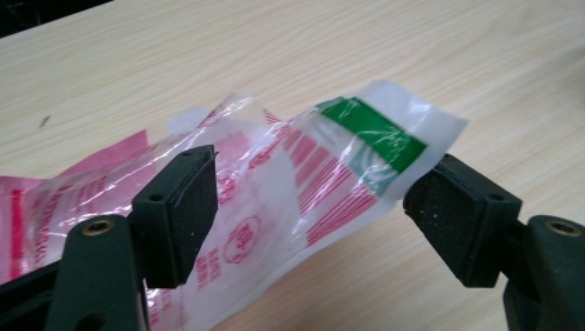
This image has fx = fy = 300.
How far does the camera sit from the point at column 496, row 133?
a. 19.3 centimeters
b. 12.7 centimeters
a. 19.3 centimeters
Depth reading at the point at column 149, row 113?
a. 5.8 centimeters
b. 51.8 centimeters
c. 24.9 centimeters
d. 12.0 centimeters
c. 24.9 centimeters
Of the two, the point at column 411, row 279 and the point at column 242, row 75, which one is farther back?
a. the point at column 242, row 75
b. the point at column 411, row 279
a. the point at column 242, row 75
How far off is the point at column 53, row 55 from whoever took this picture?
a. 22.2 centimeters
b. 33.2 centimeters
b. 33.2 centimeters
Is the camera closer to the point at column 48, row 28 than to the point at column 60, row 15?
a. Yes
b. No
a. Yes
